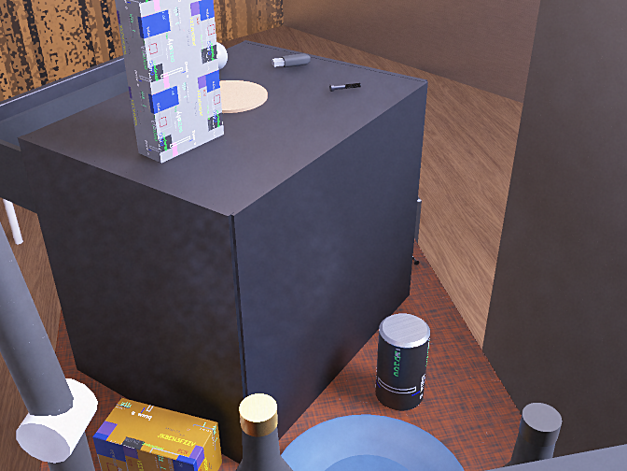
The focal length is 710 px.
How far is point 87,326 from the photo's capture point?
0.946m

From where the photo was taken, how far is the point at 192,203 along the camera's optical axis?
2.288 feet

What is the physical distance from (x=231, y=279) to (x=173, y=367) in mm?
210

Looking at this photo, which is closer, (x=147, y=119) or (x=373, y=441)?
(x=147, y=119)

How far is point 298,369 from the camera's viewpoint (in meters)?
0.900

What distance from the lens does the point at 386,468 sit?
87.3cm

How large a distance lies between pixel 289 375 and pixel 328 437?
0.321 feet

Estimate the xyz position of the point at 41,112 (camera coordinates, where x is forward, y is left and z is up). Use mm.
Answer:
(983, 378, 171)

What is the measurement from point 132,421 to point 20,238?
6.657 ft

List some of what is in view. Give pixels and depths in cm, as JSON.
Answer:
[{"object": "box", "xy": [156, 440], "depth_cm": 82.3}, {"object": "can", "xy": [401, 362], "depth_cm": 90.4}, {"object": "plug", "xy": [291, 60], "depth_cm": 101.1}]

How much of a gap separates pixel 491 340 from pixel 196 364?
999mm

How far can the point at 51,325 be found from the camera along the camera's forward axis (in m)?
2.269

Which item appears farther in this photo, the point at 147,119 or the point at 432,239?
the point at 432,239

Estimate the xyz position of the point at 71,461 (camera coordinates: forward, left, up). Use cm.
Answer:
(70.9, 24.3, -22.6)

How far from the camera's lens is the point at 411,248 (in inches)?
43.79

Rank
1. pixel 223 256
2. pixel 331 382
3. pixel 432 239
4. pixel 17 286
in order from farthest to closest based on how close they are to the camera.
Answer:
pixel 432 239, pixel 331 382, pixel 223 256, pixel 17 286

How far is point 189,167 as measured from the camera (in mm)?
760

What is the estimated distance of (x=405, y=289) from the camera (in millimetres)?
1145
